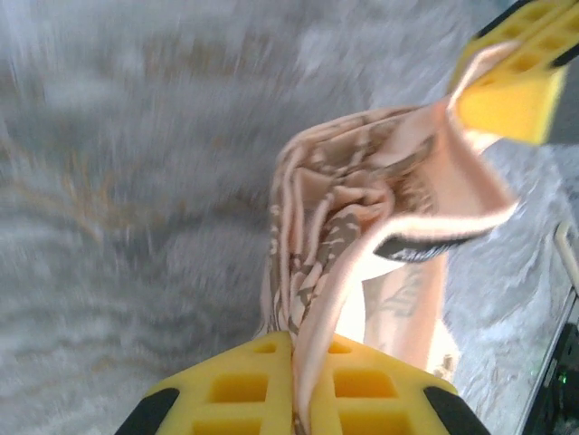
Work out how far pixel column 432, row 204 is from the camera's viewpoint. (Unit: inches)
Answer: The camera is 5.1 in from pixel column 432, row 204.
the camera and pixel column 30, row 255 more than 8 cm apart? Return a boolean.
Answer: true
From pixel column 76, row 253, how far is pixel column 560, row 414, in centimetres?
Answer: Looks like 56.9 cm.
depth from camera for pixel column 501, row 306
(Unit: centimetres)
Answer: 41.1 cm from the camera.
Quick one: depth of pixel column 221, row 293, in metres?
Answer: Roughly 0.220 m.
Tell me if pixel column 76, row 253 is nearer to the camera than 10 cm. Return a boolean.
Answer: false
